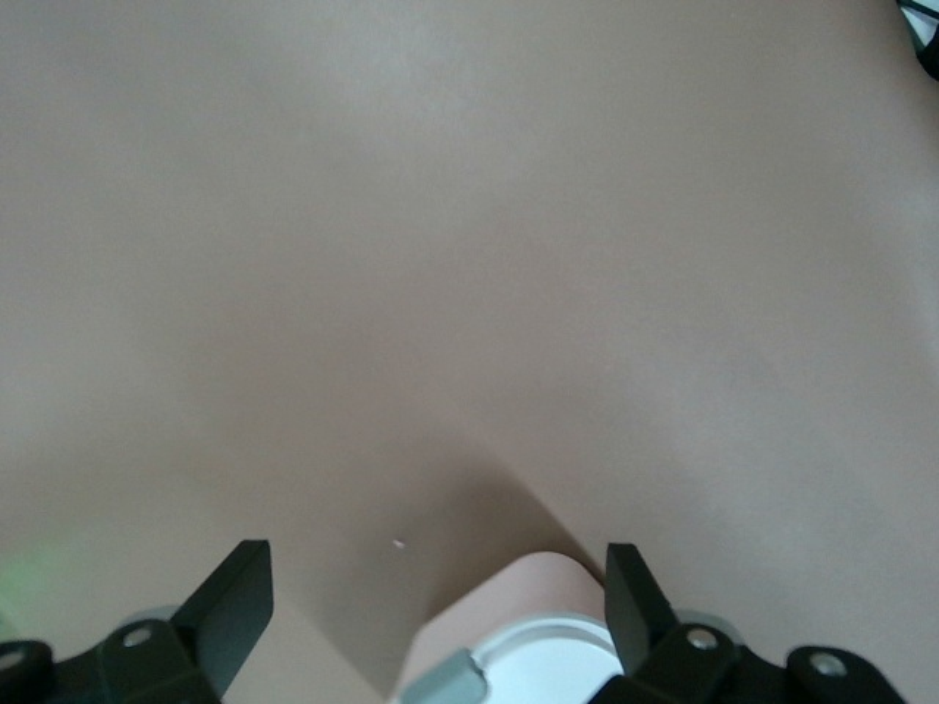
Question: Should the jaws be shifted right to match up with the box @ x=545, y=634? Format: JSON
Answer: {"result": true}

Question: What's the forward offset of the box @ x=545, y=634 from the fingertips along the tool axis (centimeters)? Format: JSON
Answer: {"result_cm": 19.9}

Question: remaining gripper advance to the clip @ x=446, y=682 (centimeters)? Format: JSON
Answer: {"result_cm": 20.2}

Question: how far is the clip @ x=446, y=682 off the gripper line vertically in the hand cam
(Unit: centimeters) Format: JSON Positive means down.
Answer: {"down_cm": 17.5}

Question: How much higher or lower than the tool line is the box @ x=545, y=634, as seen by the wrist camera (centimeters)? Format: JSON Use signs: + is down.
Answer: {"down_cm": 13.8}

